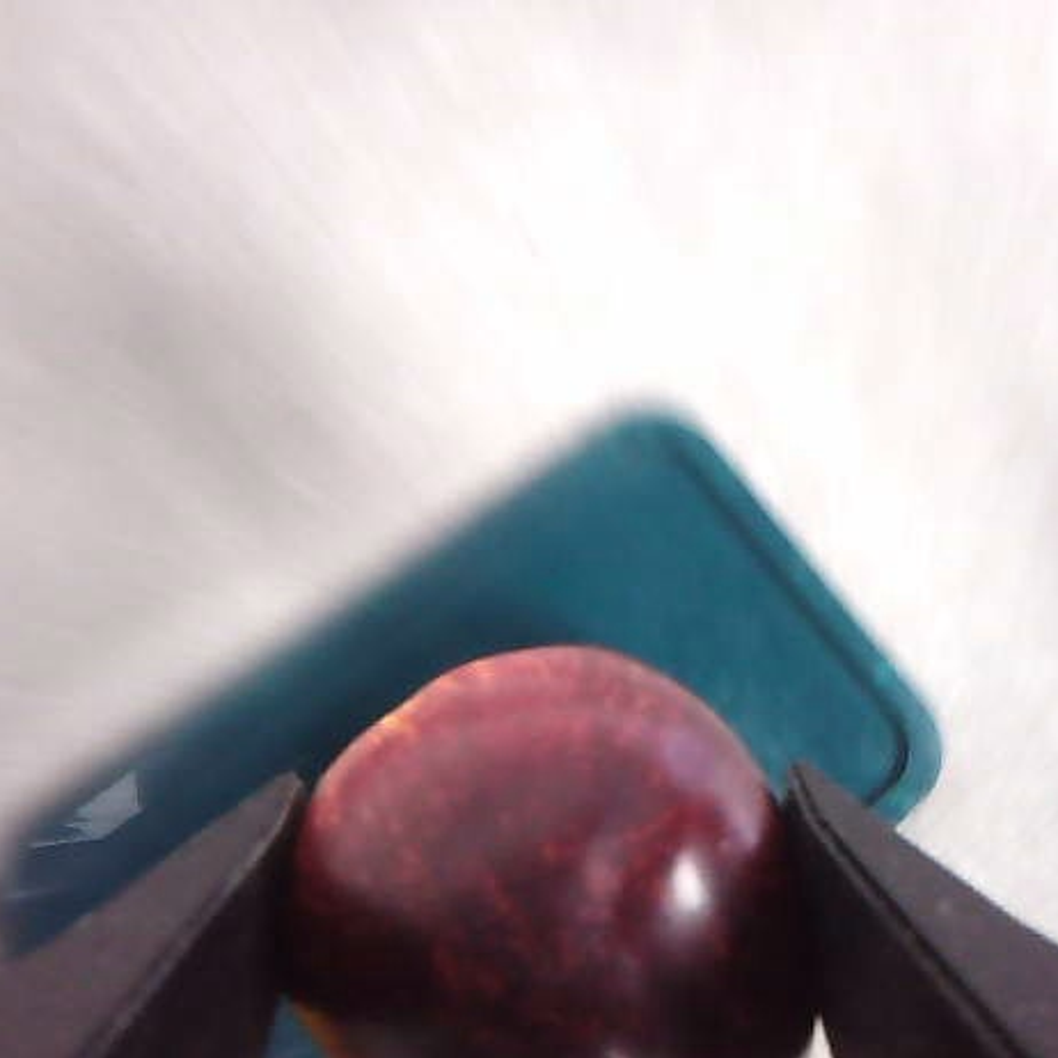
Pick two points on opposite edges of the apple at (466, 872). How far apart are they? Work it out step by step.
Actual size ≈ 5.1 cm
Edges: (291, 872), (791, 872)
Size in the image = 791 - 291 = 500 px
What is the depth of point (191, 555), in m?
0.34
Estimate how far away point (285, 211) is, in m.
0.37
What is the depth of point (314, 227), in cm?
37.4
